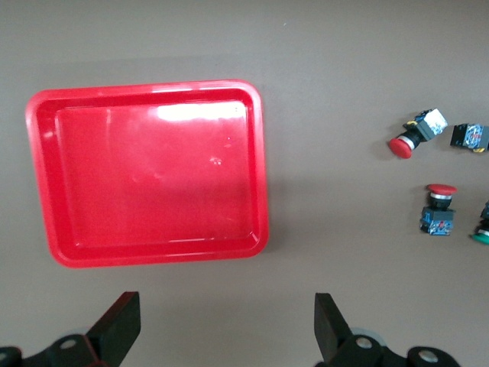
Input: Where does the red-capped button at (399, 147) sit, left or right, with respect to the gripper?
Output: Right.
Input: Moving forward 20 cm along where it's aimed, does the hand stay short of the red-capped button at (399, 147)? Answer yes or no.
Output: Yes.
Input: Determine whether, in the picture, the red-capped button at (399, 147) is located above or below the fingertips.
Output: Above.
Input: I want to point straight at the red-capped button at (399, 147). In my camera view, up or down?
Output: Up.
